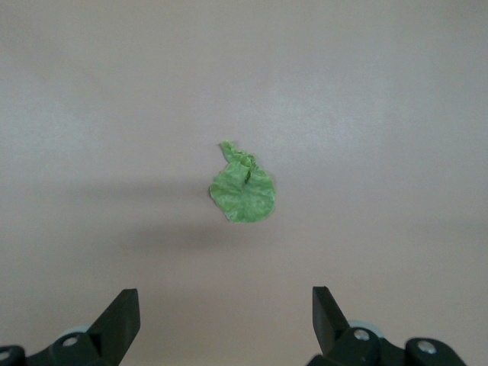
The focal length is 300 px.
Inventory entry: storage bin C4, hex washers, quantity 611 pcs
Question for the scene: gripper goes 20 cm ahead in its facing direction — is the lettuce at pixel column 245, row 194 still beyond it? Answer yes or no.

yes

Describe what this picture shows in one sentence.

A piece of green leaf, which looks like lettuce, lies on a plain beige-gray surface, with two black gripper fingers visible at the bottom edge.

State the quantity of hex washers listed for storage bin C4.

The listed quantity of hex washers is 611 pcs.

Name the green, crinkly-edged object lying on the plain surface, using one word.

Leaf

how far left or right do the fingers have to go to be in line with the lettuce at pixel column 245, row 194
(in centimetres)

right by 1.4 cm

